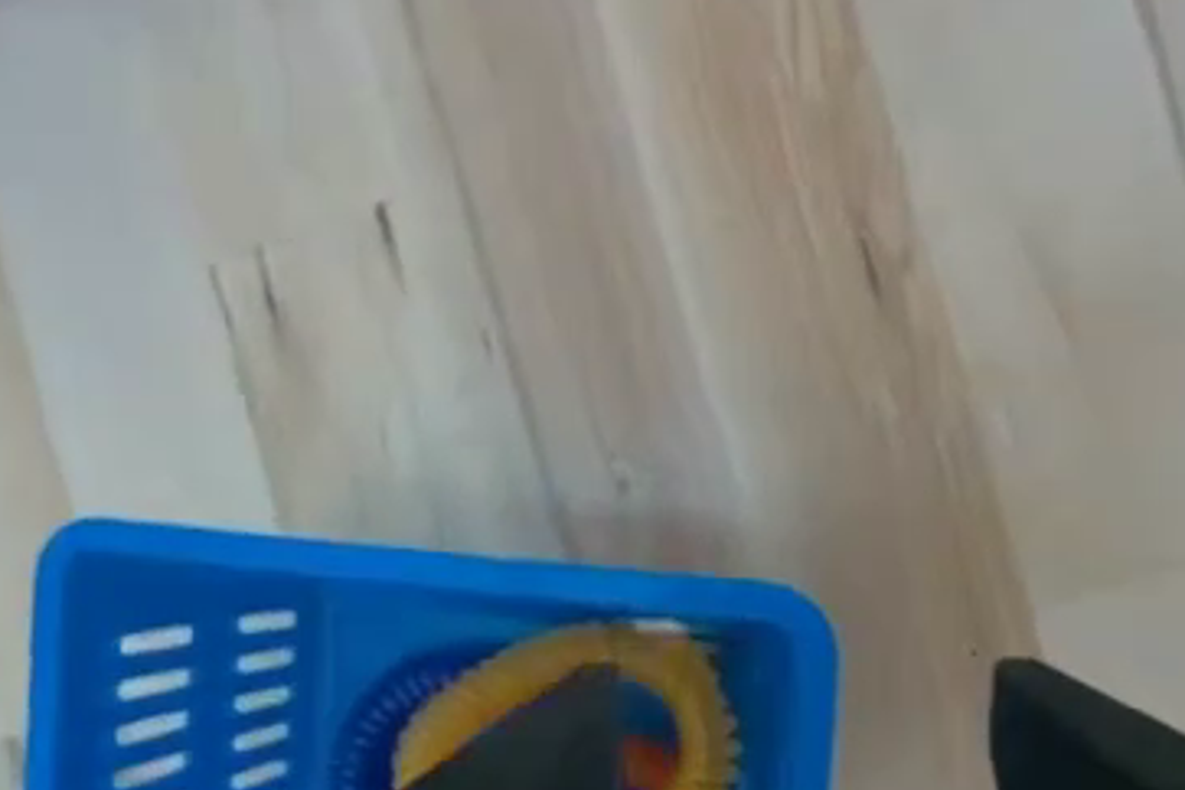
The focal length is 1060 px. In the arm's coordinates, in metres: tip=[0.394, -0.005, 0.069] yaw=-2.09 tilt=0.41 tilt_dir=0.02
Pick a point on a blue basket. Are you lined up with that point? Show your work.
Blue basket: at (226, 641)
Going straight down, the gripper lands at: (879, 630)
Offset right in the picture ≈ -0.109 m
Offset up in the picture ≈ -0.001 m
Picture right, in the arm's axes = (cos(yaw), sin(yaw)) = (cos(-2.09), sin(-2.09)) = (-0.496, -0.868)
Picture up, in the arm's axes = (-sin(yaw), cos(yaw)) = (0.868, -0.496)
Move = offset right × picture right + offset up × picture up = -0.109 × (-0.496, -0.868) + (-0.001) × (0.868, -0.496) = (0.053, 0.095) m
Goal = tip + move = (0.394, -0.005) + (0.053, 0.095) = (0.447, 0.090) m
Length of the move = √(0.053² + 0.095²) = 0.109 m
Lined up (within 0.02 m)? 0.109 ≥ 0.02, so no
